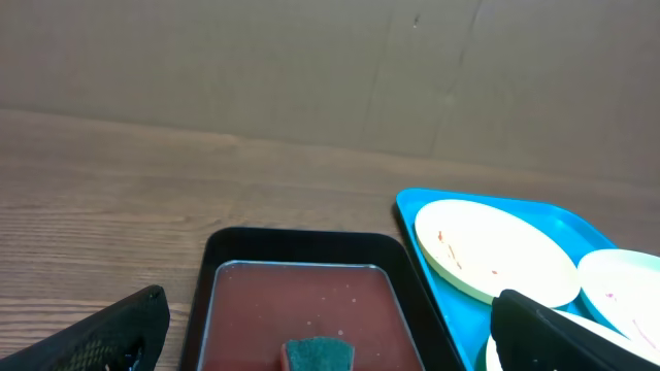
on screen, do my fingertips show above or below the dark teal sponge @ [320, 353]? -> above
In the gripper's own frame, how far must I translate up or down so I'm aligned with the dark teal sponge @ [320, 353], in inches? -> 5.3 down
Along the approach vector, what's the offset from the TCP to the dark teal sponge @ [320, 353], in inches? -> 3.4
